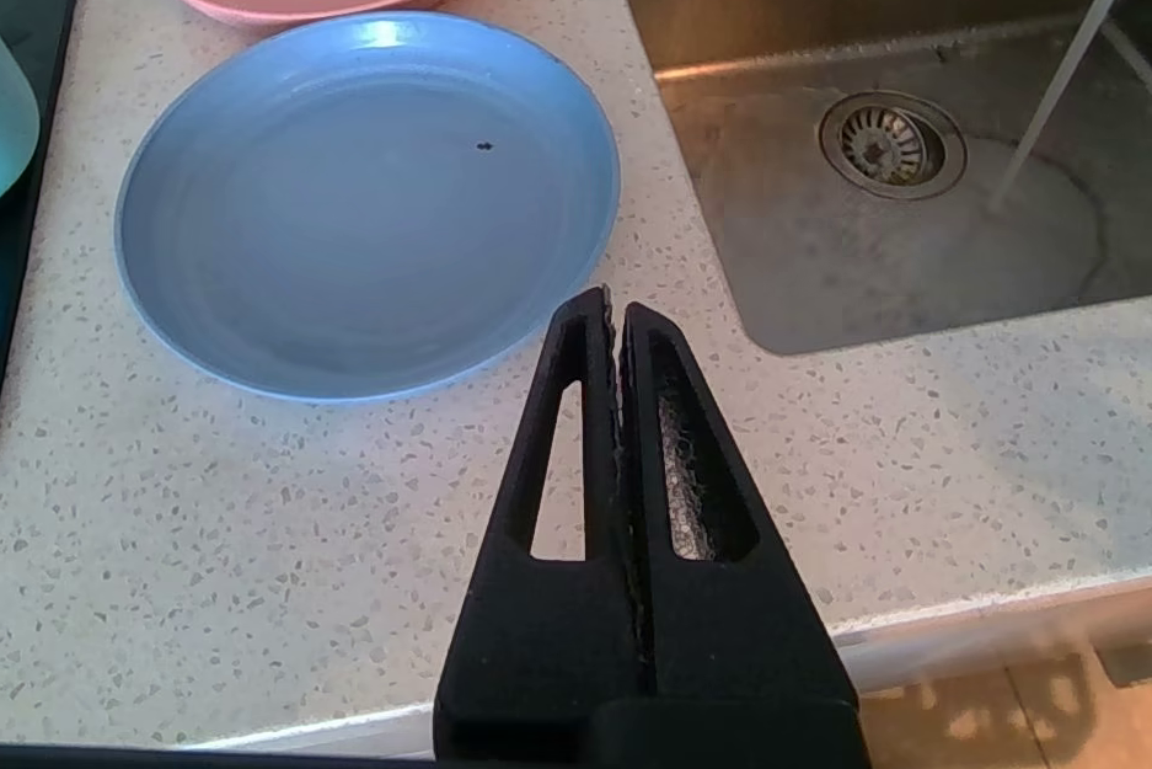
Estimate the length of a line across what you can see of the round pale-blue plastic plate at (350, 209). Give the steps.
Actual size ≈ 20.0 cm
Edge pixels: (114, 238), (618, 178)
Apparent size = √((618 - 114)² + (238 - 178)²) = 508 px
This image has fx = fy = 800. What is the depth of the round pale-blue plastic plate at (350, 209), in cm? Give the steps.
Depth = focal length × actual size / apparent size = 800 × 20.0 / 508 = 31.5 cm
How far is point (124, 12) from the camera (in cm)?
40.9
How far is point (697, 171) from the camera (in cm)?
64.0
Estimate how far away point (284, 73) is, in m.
0.365
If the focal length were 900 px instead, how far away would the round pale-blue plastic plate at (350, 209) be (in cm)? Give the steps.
Depth = focal length × actual size / apparent size = 900 × 20.0 / 508 = 35.4 cm
